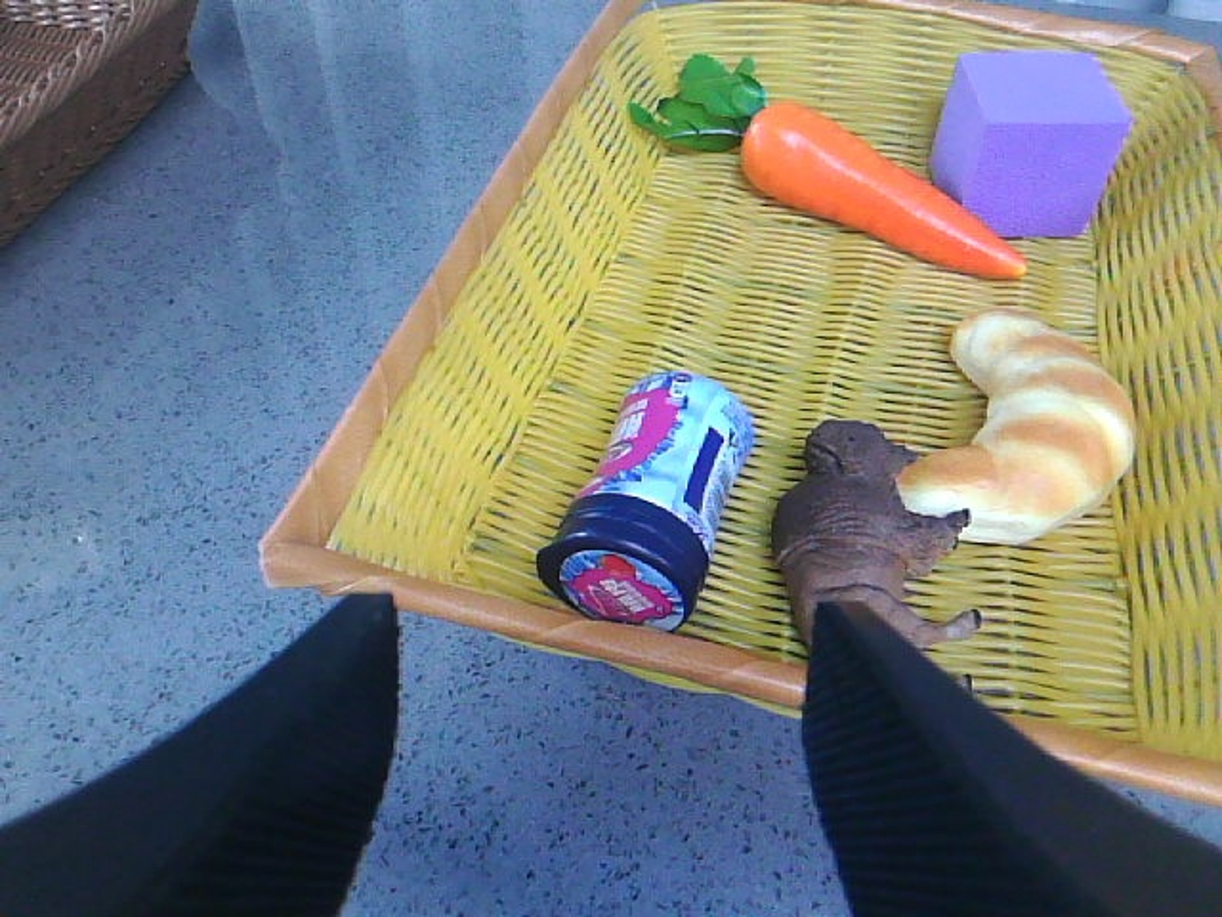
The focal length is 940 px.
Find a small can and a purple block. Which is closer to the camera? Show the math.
Small can: pixel (650, 501), depth ≈ 27.8 cm
Purple block: pixel (1030, 115), depth ≈ 39.9 cm
Compare the depths: 27.8 < 39.9
Answer: small can
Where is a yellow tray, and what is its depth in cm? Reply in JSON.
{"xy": [384, 430], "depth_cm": 28.2}
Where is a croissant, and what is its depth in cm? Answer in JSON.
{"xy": [1022, 430], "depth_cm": 31.8}
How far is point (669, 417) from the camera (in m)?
0.304
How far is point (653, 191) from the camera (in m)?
0.458
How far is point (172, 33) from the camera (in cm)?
49.8
